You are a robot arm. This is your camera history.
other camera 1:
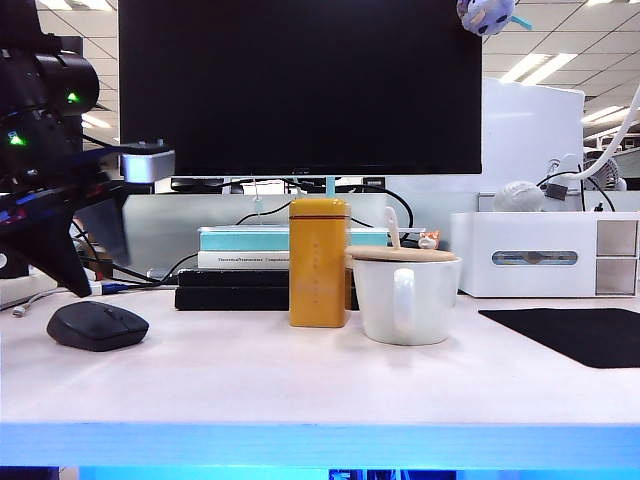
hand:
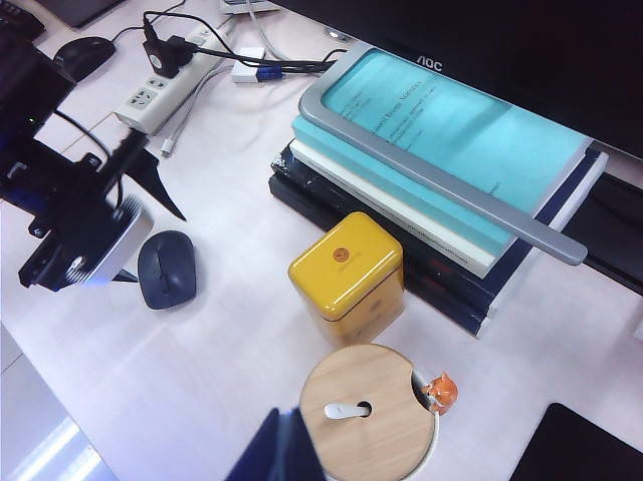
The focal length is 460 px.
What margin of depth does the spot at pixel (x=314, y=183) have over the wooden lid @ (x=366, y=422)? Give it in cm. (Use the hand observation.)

16.1

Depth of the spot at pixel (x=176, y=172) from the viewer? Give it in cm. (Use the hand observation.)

61.4

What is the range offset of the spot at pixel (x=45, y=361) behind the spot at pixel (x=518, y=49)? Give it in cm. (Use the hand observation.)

19.7

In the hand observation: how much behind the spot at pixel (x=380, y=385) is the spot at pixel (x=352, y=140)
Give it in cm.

9.8

